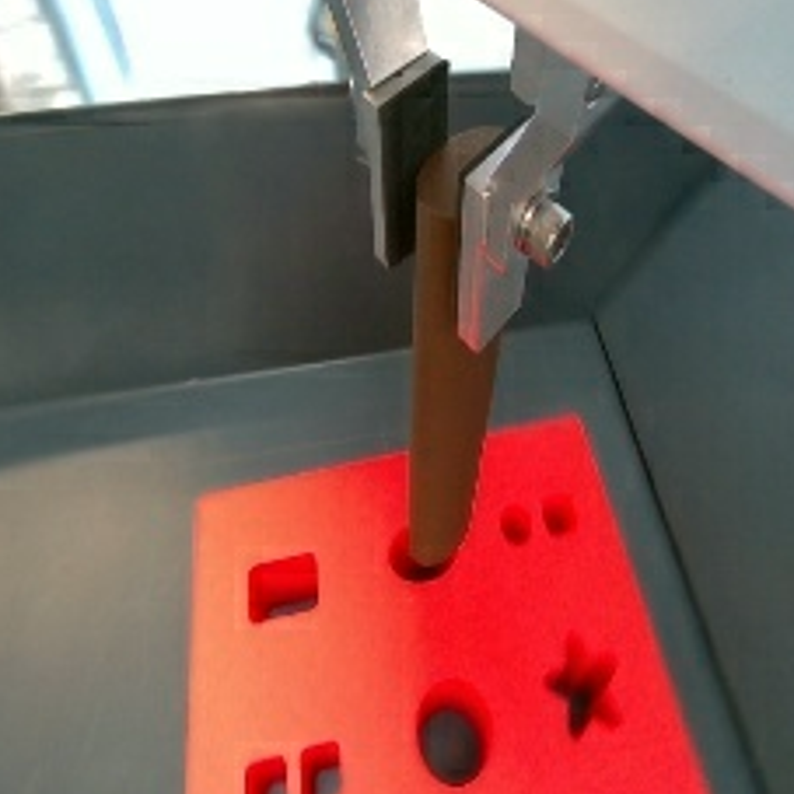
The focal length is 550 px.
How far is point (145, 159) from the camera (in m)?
0.325
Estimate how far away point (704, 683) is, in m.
0.312
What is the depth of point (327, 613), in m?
0.277
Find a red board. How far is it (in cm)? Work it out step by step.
Location: (320, 669)
Edge pixels: (194, 622), (648, 622)
Span in the image = 648 - 194 = 454 px
Actual span: about 23.1 cm
Depth = focal length * actual span / span in the image = 550 * 23.1 / 454 = 28.0 cm
